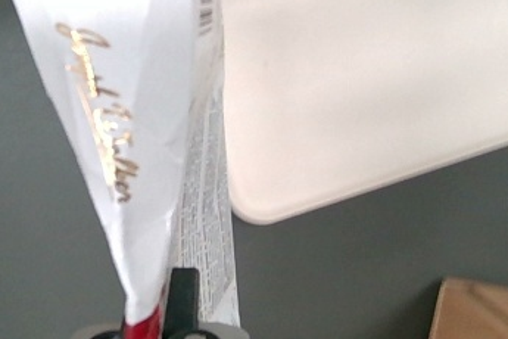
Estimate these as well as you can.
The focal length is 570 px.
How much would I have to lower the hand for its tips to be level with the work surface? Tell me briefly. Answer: The drop is 34.5 centimetres.
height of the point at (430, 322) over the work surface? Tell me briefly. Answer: Its height is 0.0 centimetres.
